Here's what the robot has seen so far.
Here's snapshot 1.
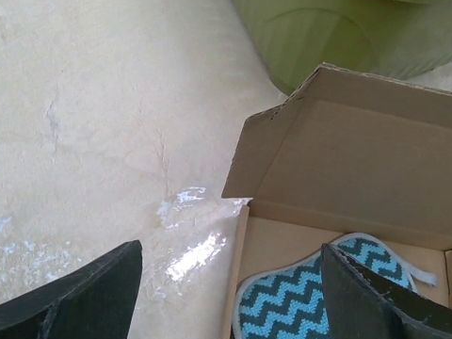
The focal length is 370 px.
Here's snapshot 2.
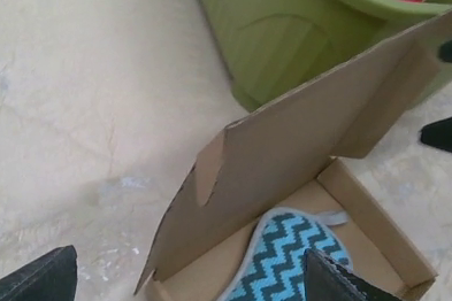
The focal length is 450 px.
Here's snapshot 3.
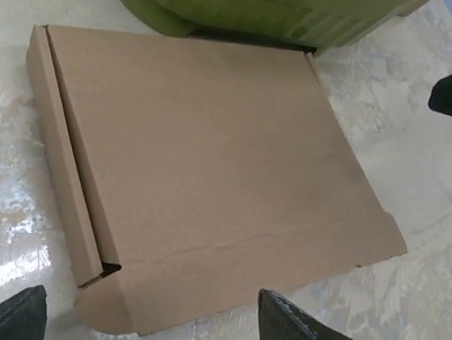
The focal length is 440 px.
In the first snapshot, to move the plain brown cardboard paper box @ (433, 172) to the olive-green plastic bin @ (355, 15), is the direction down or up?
up

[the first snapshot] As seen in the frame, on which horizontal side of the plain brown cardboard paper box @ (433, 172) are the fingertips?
left

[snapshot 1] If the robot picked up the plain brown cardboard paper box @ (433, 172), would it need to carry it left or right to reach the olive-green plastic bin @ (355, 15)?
left

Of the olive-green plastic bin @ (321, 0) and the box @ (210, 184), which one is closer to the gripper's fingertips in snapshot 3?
box

